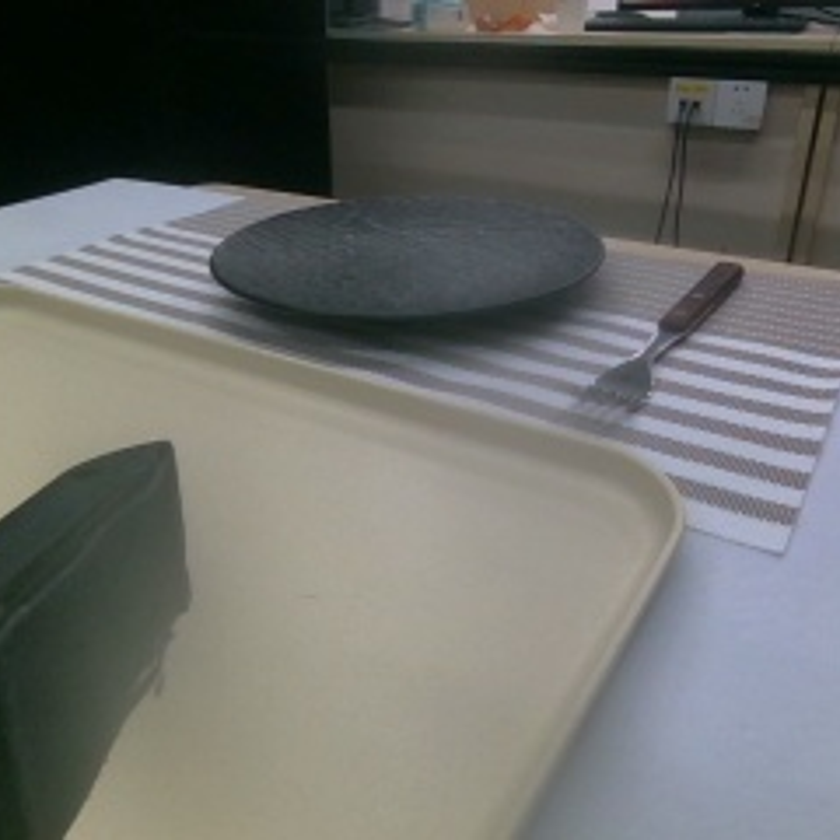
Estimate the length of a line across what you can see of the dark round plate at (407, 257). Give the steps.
Actual span ≈ 20.3 cm
Edge pixels: (211, 259), (603, 259)
Apparent span = 603 - 211 = 392 px
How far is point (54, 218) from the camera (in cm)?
55.4
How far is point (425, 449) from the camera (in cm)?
26.4
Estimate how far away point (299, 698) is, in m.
0.17
